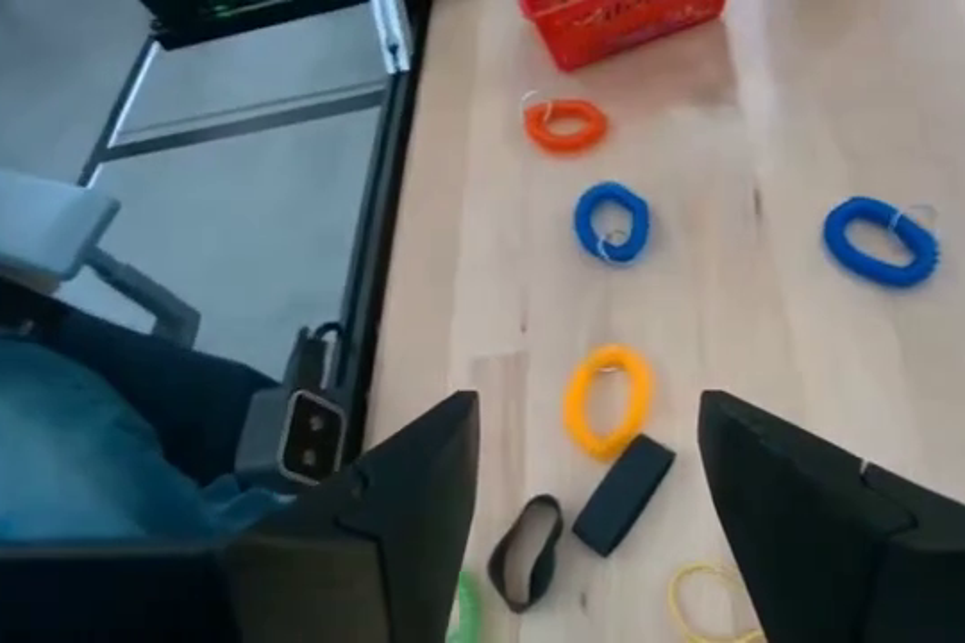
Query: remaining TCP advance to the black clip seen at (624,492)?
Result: 128 mm ahead.
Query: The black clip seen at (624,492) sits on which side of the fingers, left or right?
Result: Right for the black clip seen at (624,492).
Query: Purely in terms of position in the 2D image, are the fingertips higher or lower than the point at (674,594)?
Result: In the 2D image, the fingertips appear higher than the point at (674,594).
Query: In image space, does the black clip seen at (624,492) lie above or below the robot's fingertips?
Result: In the 2D image, the black clip seen at (624,492) is below the robot's fingertips.
